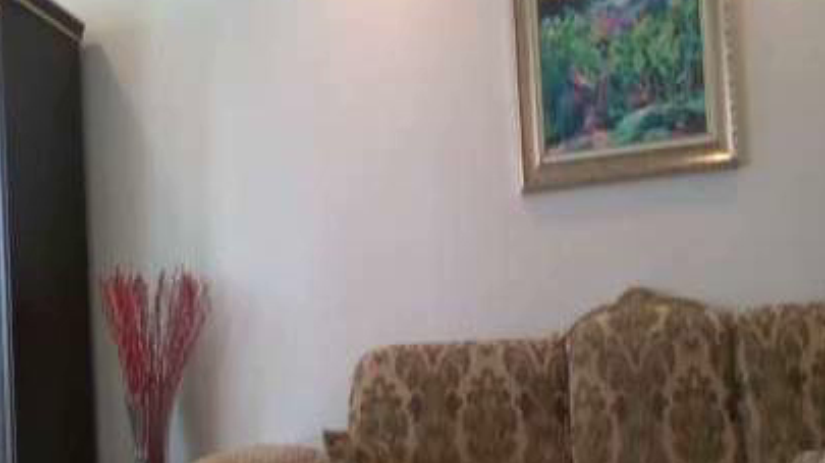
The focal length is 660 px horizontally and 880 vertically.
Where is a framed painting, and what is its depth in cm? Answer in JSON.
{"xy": [624, 31], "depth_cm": 245.7}
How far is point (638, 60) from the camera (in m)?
2.452
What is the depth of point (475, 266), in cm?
250.7
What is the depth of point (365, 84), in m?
2.581
